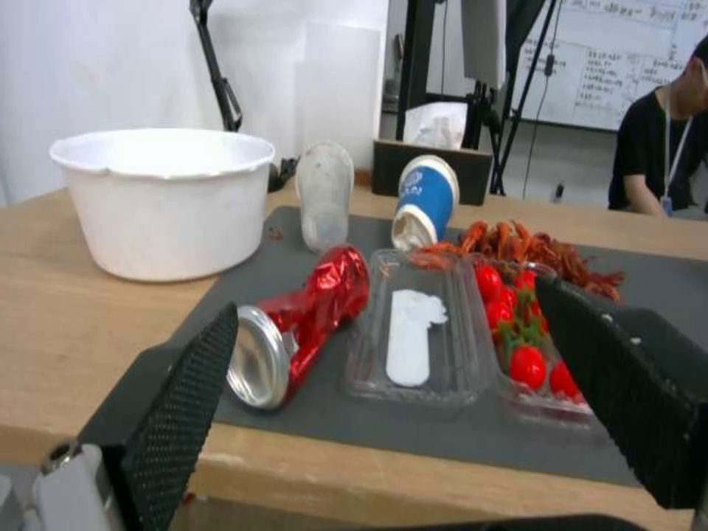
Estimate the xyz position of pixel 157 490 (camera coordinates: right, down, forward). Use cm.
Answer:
(-4.1, 3.5, 7.5)

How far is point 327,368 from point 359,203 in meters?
0.395

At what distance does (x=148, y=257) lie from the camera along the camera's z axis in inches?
14.44

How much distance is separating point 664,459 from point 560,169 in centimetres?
303.7

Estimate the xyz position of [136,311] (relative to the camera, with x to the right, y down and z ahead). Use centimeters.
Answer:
(-20.8, 3.1, 34.3)

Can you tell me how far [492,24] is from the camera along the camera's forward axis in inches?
45.80

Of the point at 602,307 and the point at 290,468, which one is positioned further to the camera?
the point at 290,468

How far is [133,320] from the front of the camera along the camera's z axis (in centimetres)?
33.2

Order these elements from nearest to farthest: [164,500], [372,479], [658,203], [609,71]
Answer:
[164,500]
[372,479]
[658,203]
[609,71]

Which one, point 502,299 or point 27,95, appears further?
point 27,95

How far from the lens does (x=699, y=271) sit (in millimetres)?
523

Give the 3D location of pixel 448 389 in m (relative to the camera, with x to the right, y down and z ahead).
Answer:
(0.073, 0.069, 0.273)

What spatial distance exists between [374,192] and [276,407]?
19.79 inches

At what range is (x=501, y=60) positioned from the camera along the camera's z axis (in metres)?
1.189

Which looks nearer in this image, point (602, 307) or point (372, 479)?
point (602, 307)

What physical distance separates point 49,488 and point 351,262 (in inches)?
10.36

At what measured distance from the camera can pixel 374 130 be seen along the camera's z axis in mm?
762

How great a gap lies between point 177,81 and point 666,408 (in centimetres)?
91.0

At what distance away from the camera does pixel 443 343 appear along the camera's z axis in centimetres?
32.1

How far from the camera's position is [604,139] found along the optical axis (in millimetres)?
2547

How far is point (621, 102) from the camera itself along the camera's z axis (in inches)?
91.21

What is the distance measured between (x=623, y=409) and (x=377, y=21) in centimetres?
76.0

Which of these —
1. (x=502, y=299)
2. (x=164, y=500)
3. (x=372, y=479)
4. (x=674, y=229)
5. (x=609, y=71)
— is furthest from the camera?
(x=609, y=71)
